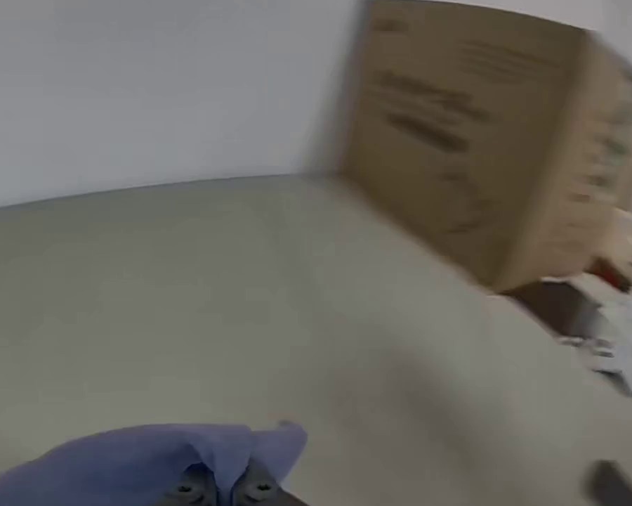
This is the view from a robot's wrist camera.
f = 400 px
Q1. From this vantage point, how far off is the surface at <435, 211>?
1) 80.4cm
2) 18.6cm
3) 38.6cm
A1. 1) 80.4cm

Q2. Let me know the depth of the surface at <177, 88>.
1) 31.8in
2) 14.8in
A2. 1) 31.8in

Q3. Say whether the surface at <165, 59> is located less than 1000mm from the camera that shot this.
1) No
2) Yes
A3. 2) Yes

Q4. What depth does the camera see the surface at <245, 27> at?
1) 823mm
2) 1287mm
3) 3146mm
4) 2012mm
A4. 1) 823mm

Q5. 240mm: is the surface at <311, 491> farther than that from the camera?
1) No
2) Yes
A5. 2) Yes

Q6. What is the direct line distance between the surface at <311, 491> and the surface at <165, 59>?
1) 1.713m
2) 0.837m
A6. 2) 0.837m

